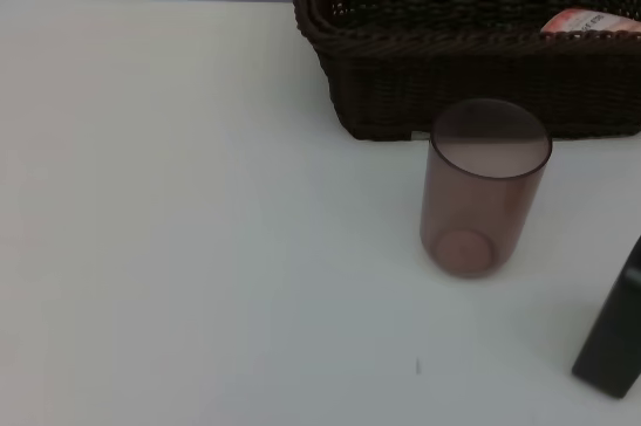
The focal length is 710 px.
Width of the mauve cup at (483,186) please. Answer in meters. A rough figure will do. 0.06
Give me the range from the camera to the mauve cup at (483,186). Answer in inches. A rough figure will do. 15
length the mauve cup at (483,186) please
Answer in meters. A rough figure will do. 0.11
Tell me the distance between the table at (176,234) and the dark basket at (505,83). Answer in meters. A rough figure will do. 0.24
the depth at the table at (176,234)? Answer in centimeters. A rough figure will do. 47
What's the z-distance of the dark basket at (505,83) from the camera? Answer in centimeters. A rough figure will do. 47
